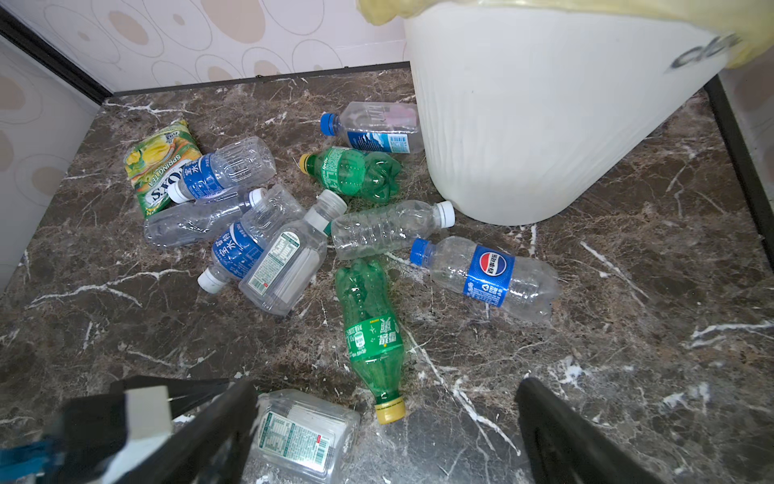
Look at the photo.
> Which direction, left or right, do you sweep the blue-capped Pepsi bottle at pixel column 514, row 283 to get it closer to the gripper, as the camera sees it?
left
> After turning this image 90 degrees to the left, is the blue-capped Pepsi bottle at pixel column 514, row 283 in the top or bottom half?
top
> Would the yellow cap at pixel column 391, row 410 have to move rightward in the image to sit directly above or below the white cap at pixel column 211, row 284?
no
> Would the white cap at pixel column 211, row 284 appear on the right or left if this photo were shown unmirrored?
left
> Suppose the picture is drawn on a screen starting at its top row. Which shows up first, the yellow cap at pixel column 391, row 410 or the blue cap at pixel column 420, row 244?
the blue cap
